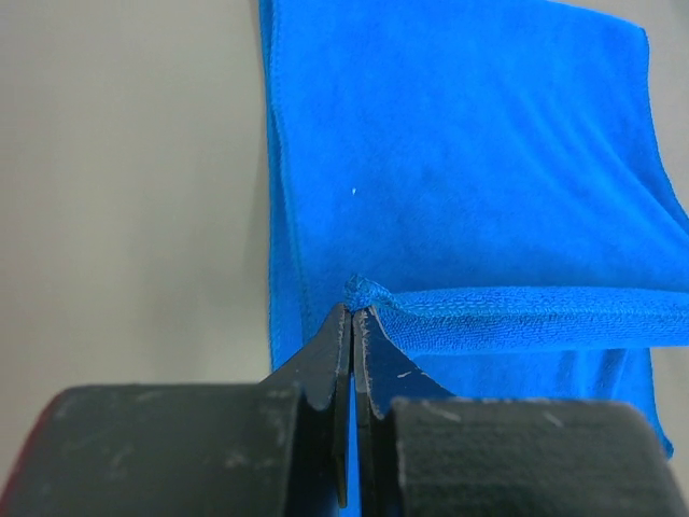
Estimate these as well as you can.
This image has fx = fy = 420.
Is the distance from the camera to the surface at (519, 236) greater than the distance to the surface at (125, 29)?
yes
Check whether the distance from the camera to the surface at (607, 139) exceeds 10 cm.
yes
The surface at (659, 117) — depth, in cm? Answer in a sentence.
The surface at (659, 117) sits about 35.4 cm away.
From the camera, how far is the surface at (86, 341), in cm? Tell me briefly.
Roughly 20.3 cm.
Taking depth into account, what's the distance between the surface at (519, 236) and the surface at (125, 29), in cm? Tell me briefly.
Around 26.2 cm, point to point.
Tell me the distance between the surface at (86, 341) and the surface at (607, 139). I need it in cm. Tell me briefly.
36.8 cm or so.
